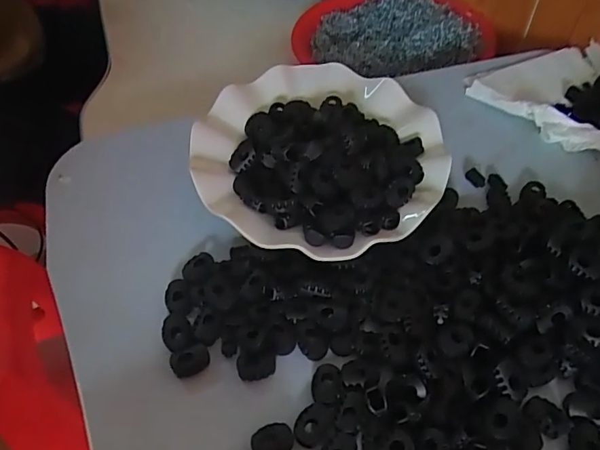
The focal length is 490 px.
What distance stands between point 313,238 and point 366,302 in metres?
0.051

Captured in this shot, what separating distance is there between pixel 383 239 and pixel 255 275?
0.083 metres

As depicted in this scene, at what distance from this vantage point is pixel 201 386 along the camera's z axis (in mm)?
277

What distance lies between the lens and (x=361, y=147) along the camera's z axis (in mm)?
336

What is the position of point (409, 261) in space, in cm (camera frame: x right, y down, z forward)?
(6.9, 2.3, 31.1)

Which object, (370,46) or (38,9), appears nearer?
(370,46)

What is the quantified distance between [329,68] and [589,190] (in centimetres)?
21.8

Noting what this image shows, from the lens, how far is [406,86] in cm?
43.1

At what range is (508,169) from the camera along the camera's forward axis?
0.366 m

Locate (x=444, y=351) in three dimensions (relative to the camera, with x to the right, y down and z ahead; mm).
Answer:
(79, 69, 270)

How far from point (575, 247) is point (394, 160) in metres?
0.124

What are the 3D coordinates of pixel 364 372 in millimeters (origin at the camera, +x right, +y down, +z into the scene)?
(36, 81, 271)

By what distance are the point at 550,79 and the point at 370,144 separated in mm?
194

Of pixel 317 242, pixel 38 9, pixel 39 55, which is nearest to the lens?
pixel 317 242

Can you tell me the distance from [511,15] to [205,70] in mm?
449

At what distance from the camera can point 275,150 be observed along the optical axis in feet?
1.125

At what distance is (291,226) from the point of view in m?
0.317

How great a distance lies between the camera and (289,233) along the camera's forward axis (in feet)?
1.025

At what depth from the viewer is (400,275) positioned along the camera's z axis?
30.7 cm

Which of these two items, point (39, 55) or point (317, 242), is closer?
point (317, 242)

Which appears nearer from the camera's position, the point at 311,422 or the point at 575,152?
the point at 311,422

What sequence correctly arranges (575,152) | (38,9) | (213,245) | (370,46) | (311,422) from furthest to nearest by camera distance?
(38,9) → (370,46) → (575,152) → (213,245) → (311,422)

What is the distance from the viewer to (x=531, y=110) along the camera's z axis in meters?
0.384
